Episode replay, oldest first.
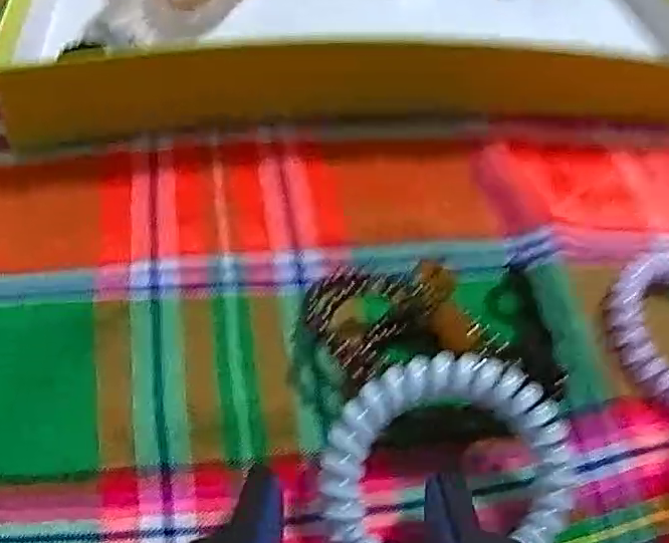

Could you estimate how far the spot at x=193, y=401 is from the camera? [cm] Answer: 13.4
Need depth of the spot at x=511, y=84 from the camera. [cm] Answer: 18.7
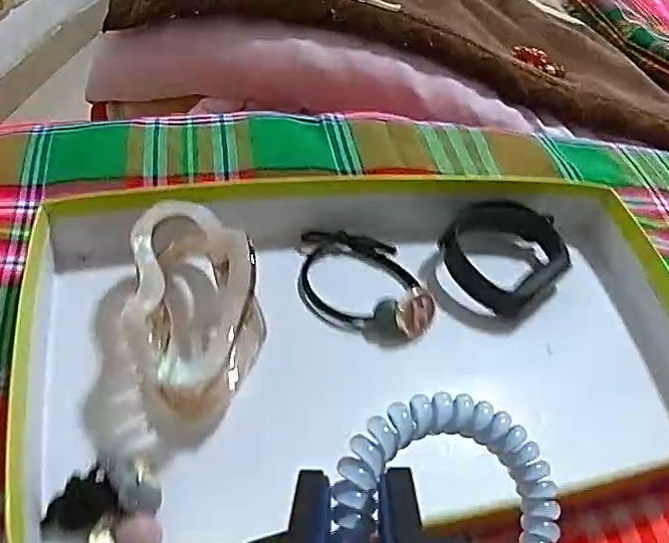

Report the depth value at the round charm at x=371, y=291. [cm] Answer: 26.8
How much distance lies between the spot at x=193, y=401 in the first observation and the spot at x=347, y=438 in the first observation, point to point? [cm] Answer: 3.6
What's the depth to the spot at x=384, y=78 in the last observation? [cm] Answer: 45.5
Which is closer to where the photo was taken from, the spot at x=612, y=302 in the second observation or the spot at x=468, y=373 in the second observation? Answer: spot at x=468, y=373 in the second observation
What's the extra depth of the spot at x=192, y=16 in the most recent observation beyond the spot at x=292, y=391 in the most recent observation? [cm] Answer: 22.3
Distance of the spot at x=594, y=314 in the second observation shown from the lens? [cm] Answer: 28.1
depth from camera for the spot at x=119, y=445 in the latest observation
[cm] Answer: 20.4
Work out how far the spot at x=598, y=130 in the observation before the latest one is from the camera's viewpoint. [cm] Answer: 20.5
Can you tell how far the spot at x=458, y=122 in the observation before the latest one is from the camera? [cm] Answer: 19.6
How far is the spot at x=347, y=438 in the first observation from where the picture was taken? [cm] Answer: 12.2
